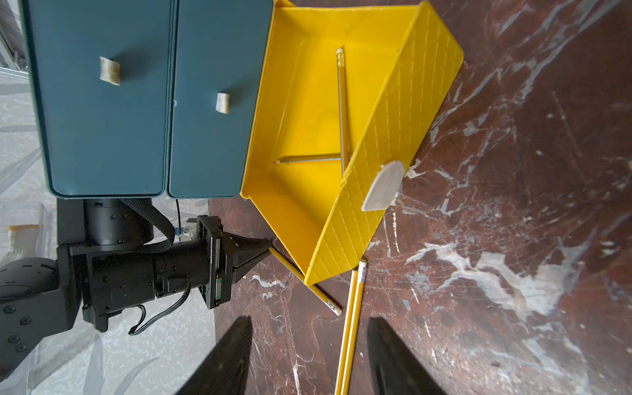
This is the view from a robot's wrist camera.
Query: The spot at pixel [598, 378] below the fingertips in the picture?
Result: Yes.
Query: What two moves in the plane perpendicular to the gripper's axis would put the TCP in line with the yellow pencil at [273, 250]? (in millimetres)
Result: It's 57 mm left and 134 mm down in the gripper's frame.
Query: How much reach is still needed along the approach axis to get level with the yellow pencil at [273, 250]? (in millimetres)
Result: 213 mm from the fingertips.
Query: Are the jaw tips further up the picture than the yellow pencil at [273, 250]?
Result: No.
